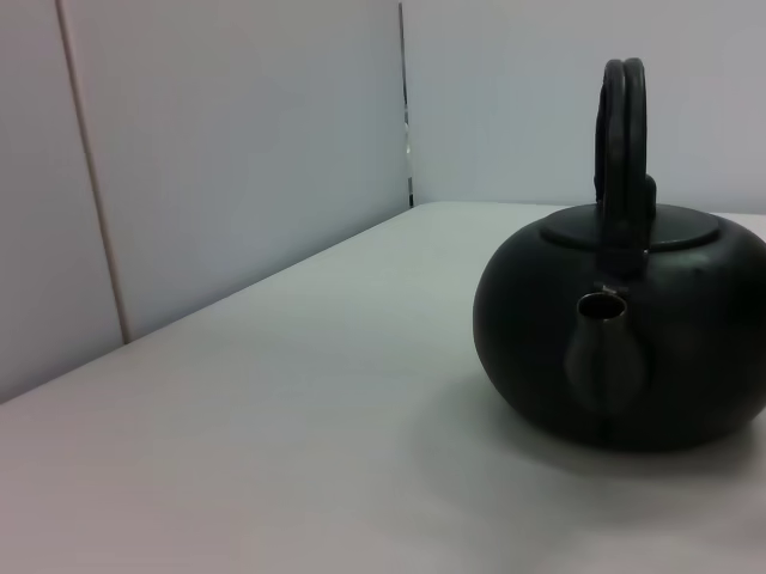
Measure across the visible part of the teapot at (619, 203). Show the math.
Real size ≈ 15.4 cm
Endpoints: (619, 61), (619, 449)
Apparent size = 449 − 61 = 388 px
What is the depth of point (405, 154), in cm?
77.5
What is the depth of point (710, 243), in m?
0.287
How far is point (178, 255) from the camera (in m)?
0.509
